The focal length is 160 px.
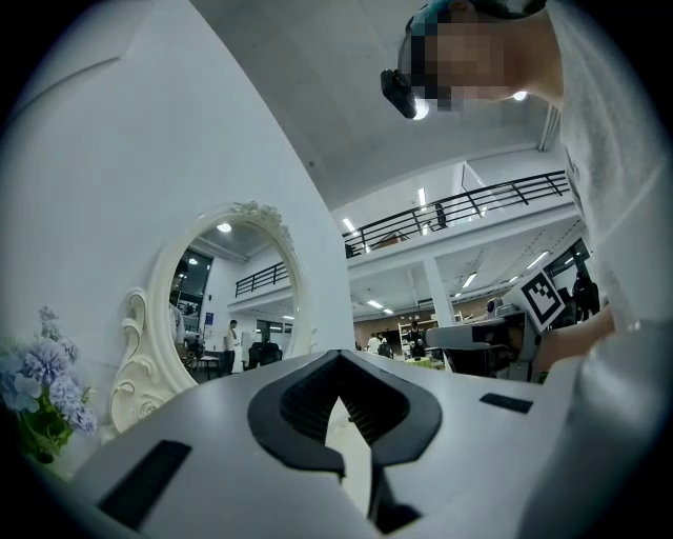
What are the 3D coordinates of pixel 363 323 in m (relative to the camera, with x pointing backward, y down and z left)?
(-6.168, 2.153, -1.102)

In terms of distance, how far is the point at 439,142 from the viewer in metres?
2.894

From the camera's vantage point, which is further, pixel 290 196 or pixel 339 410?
pixel 290 196

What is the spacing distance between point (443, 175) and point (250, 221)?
201.75 inches

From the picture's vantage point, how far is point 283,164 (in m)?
0.823

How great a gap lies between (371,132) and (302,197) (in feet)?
11.921

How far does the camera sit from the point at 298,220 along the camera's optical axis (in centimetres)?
79.6

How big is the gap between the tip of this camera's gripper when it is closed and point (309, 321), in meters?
0.555

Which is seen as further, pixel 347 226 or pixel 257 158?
pixel 347 226

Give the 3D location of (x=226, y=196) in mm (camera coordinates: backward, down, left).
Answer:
(-427, -242, 356)

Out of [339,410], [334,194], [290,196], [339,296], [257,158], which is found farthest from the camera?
[334,194]

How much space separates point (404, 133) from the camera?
2902mm

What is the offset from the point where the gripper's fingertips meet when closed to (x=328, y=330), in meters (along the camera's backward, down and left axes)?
(-0.657, 0.246, 0.045)

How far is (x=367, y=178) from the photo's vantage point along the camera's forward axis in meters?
3.919

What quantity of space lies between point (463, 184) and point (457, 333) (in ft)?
18.241

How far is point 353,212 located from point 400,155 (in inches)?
80.84

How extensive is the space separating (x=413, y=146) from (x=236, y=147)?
4.377 metres

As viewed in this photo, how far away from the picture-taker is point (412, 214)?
3378 millimetres

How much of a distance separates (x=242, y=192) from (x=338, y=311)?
0.789m

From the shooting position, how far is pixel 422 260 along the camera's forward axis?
275.2 centimetres

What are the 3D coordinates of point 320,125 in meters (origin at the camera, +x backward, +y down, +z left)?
(-2.869, -3.327, 0.363)

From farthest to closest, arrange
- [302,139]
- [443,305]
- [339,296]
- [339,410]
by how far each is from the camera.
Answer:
1. [302,139]
2. [443,305]
3. [339,296]
4. [339,410]

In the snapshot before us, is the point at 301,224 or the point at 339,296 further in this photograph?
the point at 339,296

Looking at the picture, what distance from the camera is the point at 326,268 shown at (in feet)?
3.134

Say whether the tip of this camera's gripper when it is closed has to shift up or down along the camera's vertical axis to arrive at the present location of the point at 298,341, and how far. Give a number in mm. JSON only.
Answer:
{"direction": "down", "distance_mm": 220}

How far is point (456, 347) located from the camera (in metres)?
0.145

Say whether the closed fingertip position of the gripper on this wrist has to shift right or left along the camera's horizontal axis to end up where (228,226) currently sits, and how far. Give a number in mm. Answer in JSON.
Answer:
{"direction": "left", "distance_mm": 351}
